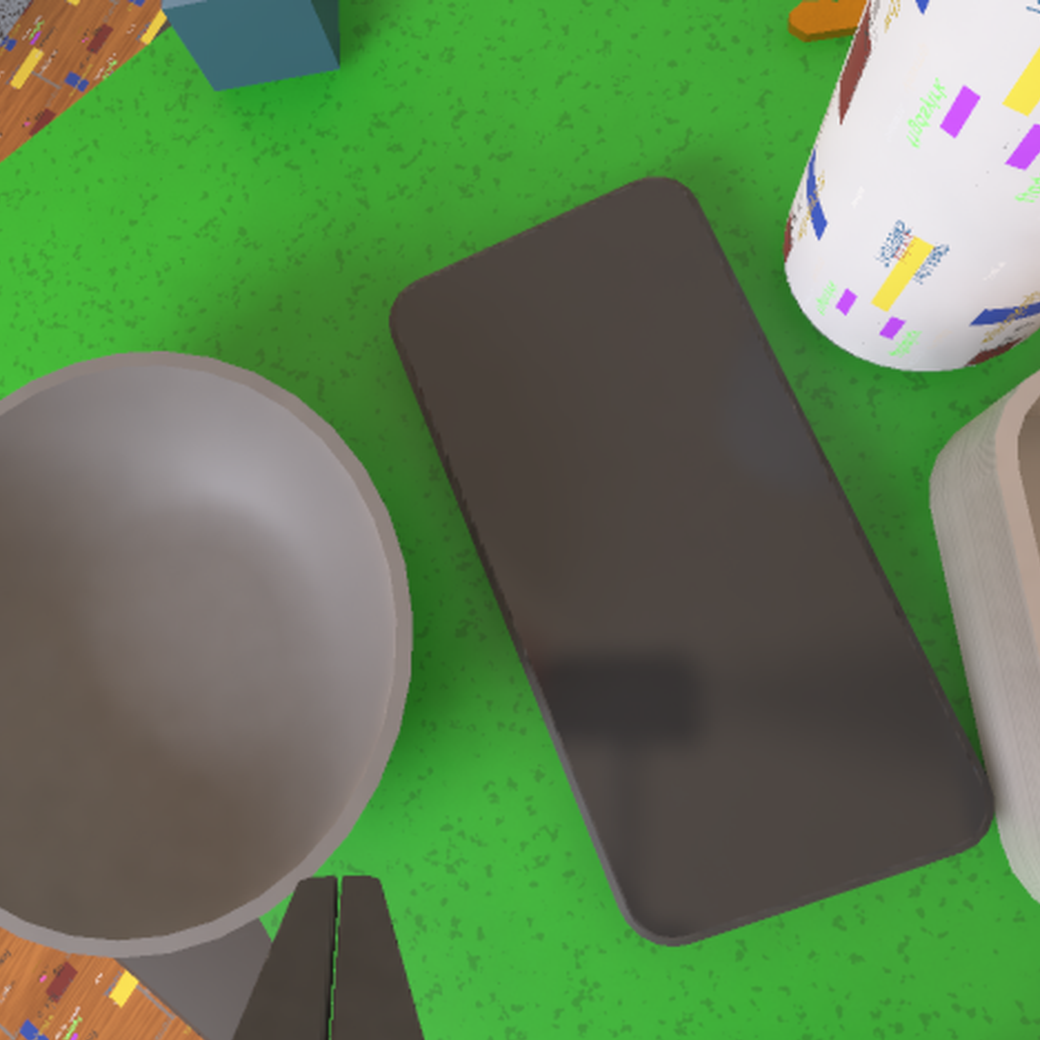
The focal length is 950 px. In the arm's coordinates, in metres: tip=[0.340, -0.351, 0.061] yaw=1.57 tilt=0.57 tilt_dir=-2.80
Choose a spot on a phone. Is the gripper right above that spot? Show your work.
Phone: at (683, 572)
Spot straight below the gripper: (413, 834)
Error right in the image ≈ 0.057 m
Error up in the image ≈ 0.051 m
Image right, in the arm's axes = (cos(yaw), sin(yaw)) = (cos(1.57), sin(1.57)) = (0.001, 1.000)
Image up, in the arm's axes = (-sin(yaw), cos(yaw)) = (-1.000, 0.001)
Move = error right × image right + error up × image up = 0.057 × (0.001, 1.000) + 0.051 × (-1.000, 0.001) = (-0.051, 0.057) m
Target = tip + move = (0.340, -0.351) + (-0.051, 0.057) = (0.289, -0.294) m
Distance to move = √((-0.051)² + 0.057²) = 0.076 m
Lined up (within 0.02 m)? 0.076 ≥ 0.02, so no
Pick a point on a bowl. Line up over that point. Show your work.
Bowl: at (136, 654)
Spot straight below the gripper: (413, 834)
Error right in the image ≈ -0.061 m
Error up in the image ≈ 0.039 m
Image right, in the arm's axes = (cos(yaw), sin(yaw)) = (cos(1.57), sin(1.57)) = (0.001, 1.000)
Image up, in the arm's axes = (-sin(yaw), cos(yaw)) = (-1.000, 0.001)
Move = error right × image right + error up × image up = -0.061 × (0.001, 1.000) + 0.039 × (-1.000, 0.001) = (-0.039, -0.061) m
Target = tip + move = (0.340, -0.351) + (-0.039, -0.061) = (0.301, -0.412) m
Distance to move = √((-0.039)² + (-0.061)²) = 0.072 m
Lined up to begin with (within 0.02 m)? 0.072 ≥ 0.02, so no
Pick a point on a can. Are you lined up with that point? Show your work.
Can: at (1025, 156)
Spot straight below the gripper: (413, 834)
Error right in the image ≈ 0.096 m
Error up in the image ≈ 0.091 m
Image right, in the arm's axes = (cos(yaw), sin(yaw)) = (cos(1.57), sin(1.57)) = (0.001, 1.000)
Image up, in the arm's axes = (-sin(yaw), cos(yaw)) = (-1.000, 0.001)
Move = error right × image right + error up × image up = 0.096 × (0.001, 1.000) + 0.091 × (-1.000, 0.001) = (-0.091, 0.096) m
Target = tip + move = (0.340, -0.351) + (-0.091, 0.096) = (0.249, -0.255) m
Distance to move = √((-0.091)² + 0.096²) = 0.132 m
Lined up (within 0.02 m)? 0.132 ≥ 0.02, so no
